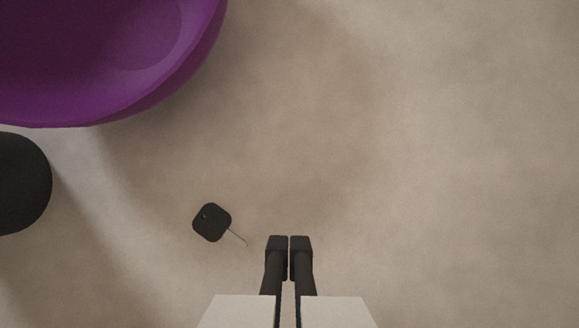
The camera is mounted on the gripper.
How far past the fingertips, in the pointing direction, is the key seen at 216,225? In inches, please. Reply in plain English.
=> The forward distance from the fingertips along the gripper's axis to the key seen at 216,225 is 2.0 inches.
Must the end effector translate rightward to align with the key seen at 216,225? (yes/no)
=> no
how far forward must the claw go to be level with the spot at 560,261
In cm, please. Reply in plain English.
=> Depth-wise, along the approach, the spot at 560,261 lies in front of the fingers by 4.7 centimetres.
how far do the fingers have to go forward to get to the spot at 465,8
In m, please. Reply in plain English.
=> To be level with the spot at 465,8, the gripper must still advance 0.052 metres.
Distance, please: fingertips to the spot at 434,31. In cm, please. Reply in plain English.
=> Measured from the fingertips, the spot at 434,31 is 20.0 centimetres away.
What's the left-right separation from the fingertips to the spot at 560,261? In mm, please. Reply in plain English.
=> The left-right offset of the spot at 560,261 with respect to the end effector is 209 millimetres to the right.
